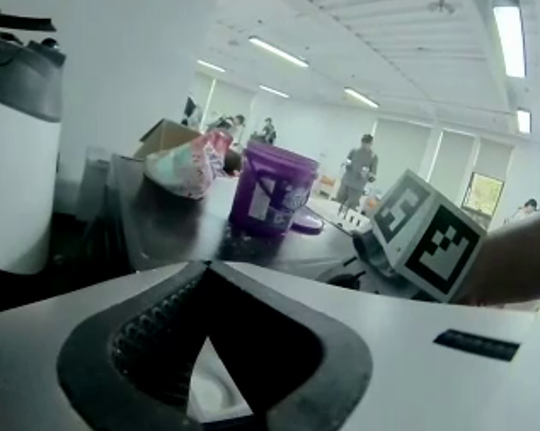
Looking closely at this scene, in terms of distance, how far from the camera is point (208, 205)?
57.9cm

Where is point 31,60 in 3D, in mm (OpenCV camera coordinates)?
(-344, -207, 225)

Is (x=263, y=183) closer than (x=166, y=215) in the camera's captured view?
No

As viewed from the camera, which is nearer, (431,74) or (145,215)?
(145,215)

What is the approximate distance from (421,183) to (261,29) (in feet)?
13.338

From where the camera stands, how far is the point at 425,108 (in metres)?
4.721

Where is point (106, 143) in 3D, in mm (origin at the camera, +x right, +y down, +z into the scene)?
(-1011, -403, 1354)

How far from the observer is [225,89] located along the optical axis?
4.393 meters

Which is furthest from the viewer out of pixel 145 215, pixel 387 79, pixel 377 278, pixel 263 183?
pixel 387 79

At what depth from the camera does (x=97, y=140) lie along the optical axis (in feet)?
4.299

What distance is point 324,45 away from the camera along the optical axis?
10.822 ft

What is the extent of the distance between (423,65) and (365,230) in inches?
162.88

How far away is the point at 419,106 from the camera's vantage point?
15.524 feet

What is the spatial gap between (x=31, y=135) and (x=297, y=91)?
16.887ft

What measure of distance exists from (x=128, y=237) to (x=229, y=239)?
0.592 feet

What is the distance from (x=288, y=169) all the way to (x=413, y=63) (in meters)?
3.979

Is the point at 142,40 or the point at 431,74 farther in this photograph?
the point at 431,74

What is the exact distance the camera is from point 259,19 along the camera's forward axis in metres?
2.914

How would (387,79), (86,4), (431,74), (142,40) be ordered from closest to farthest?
(86,4)
(142,40)
(431,74)
(387,79)

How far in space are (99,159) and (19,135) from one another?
0.915 metres

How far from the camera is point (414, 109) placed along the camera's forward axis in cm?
500.1

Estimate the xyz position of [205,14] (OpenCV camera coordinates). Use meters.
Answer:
(-0.373, -1.304, 1.310)

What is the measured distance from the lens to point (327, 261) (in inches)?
21.28
